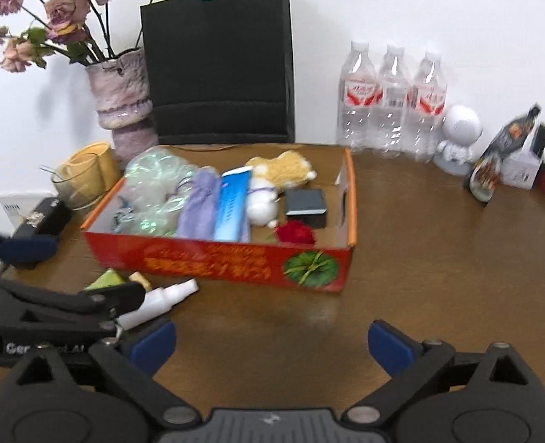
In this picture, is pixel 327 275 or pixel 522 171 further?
pixel 522 171

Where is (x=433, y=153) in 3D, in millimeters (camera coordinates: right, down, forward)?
(329, -146, 572)

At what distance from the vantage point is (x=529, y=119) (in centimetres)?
36.2

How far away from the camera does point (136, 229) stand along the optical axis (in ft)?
1.236

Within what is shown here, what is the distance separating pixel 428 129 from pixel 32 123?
104.9cm

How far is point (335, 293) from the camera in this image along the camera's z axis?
0.338 metres

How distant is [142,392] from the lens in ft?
0.192

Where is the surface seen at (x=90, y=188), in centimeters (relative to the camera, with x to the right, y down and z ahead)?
(-27.1, -5.4, 41.1)

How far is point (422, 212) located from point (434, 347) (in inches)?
16.31

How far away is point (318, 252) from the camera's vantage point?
0.975ft

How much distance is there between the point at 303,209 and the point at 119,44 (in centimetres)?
55.7

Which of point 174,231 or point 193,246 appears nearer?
point 193,246

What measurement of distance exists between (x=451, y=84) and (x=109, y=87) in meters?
0.652

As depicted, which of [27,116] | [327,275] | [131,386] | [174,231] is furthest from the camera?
[27,116]

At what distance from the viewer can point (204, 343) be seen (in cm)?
29.7

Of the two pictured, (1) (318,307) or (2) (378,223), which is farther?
(2) (378,223)

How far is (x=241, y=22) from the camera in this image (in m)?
0.414

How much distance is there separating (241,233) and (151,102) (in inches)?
13.12

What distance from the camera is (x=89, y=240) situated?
13.67 inches

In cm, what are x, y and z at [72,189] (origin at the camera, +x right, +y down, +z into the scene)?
(-29.3, -5.3, 39.2)

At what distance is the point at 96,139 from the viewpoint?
0.723 m

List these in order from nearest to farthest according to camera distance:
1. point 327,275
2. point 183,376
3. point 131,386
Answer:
point 131,386 → point 183,376 → point 327,275

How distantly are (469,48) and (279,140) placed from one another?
415 mm
